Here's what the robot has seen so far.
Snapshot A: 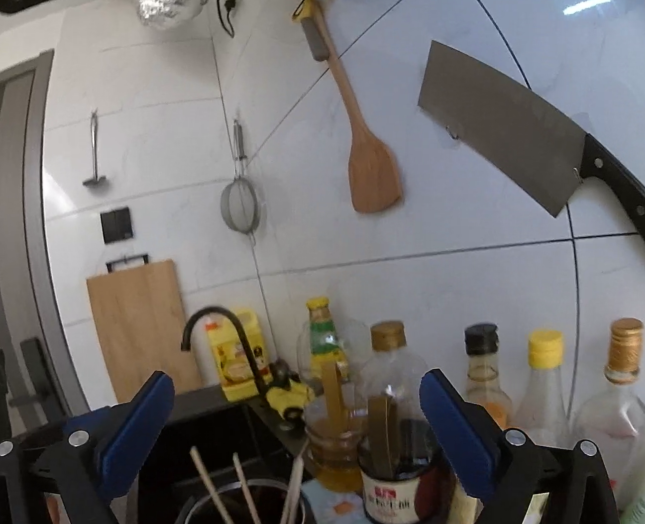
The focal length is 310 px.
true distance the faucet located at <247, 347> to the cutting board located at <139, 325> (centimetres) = 30.5
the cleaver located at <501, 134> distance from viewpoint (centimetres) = 22.1
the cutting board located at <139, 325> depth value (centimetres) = 68.8
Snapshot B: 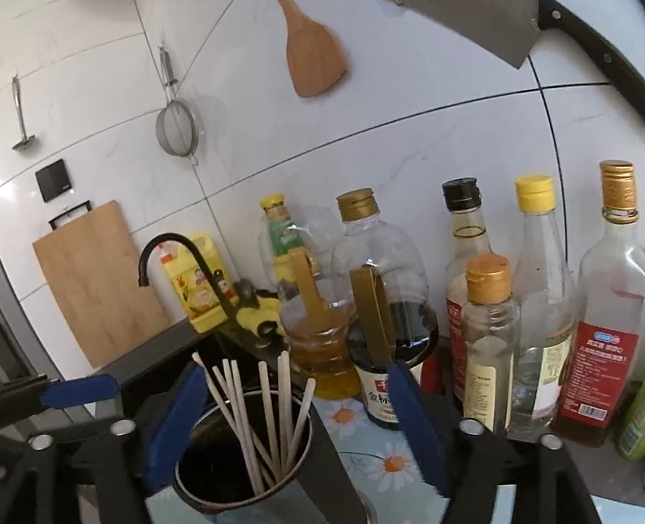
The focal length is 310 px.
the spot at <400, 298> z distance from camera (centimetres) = 27.1
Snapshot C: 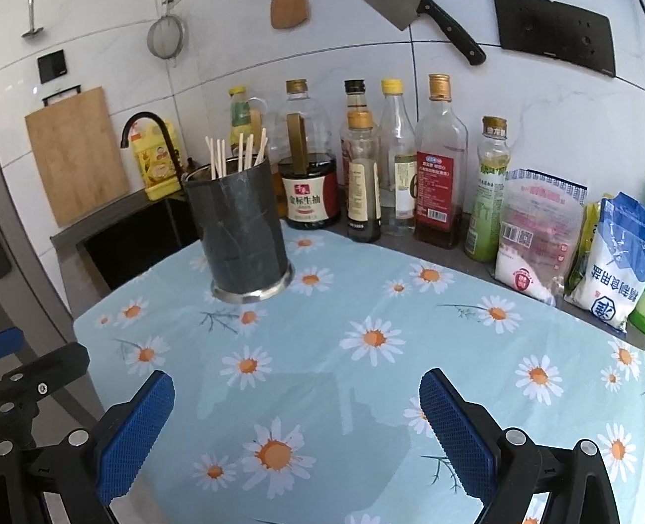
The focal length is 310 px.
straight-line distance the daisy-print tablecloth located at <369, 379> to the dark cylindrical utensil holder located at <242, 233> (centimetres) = 20.9
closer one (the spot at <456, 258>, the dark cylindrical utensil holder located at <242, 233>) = dark cylindrical utensil holder located at <242, 233>
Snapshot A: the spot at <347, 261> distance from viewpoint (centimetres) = 48.6
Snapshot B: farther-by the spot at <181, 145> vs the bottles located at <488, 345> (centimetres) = 44.4
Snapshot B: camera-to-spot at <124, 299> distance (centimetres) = 65.0
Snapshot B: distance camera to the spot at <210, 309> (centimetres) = 74.3
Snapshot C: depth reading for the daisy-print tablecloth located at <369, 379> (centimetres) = 27.0
